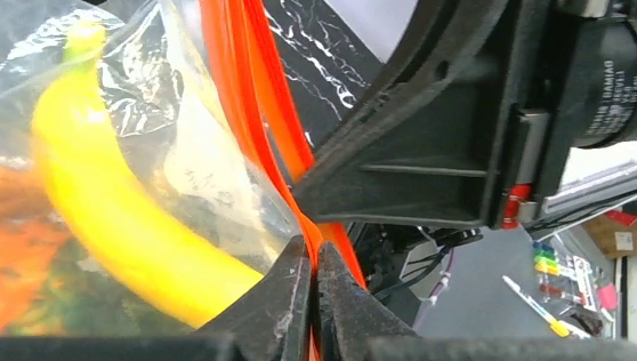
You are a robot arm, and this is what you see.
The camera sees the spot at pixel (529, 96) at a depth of 176 millimeters.
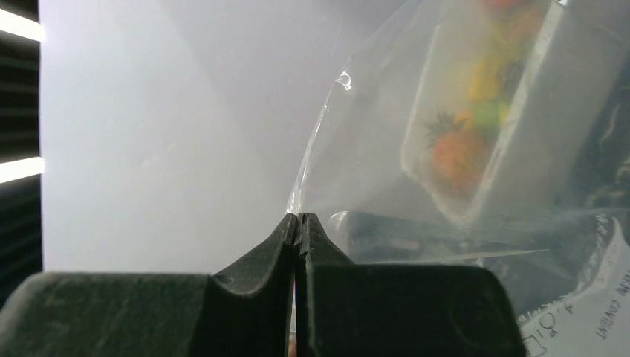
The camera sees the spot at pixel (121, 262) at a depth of 803 millimeters.
